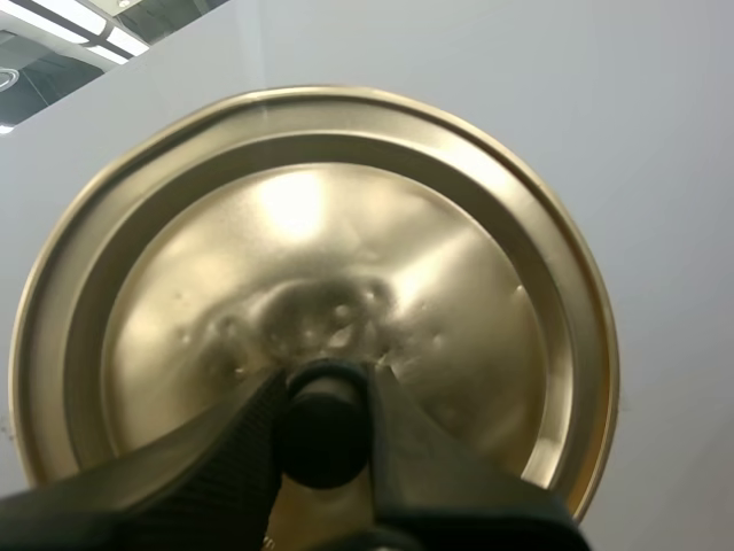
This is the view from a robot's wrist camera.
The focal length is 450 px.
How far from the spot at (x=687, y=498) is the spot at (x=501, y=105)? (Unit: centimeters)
28.8
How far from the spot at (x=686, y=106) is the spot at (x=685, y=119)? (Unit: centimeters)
0.9
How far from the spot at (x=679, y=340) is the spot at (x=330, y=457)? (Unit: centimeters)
28.0
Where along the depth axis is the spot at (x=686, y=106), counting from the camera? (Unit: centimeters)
30.5
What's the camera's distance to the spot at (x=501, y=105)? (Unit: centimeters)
29.9
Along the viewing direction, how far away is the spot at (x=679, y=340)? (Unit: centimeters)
29.4
